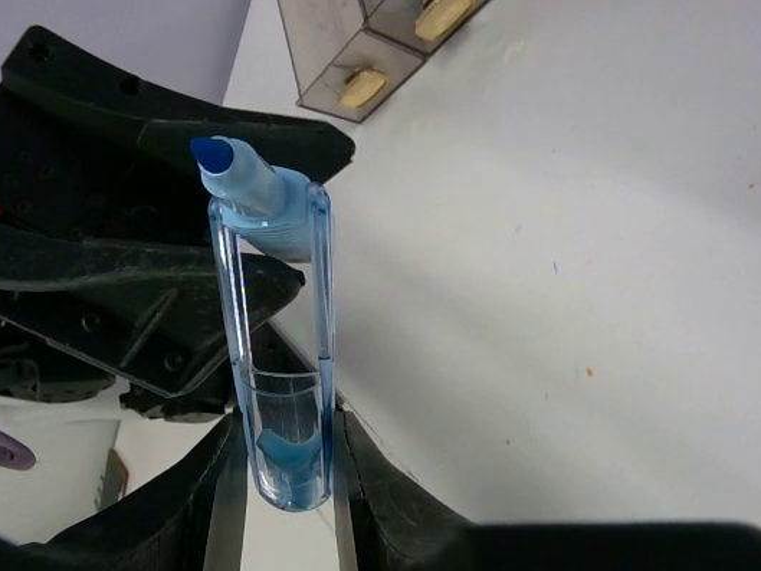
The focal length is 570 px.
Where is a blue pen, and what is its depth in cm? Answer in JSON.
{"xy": [266, 206], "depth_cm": 11.6}
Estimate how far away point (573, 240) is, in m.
0.32
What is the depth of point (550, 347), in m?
0.34
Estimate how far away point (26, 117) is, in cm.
19.0
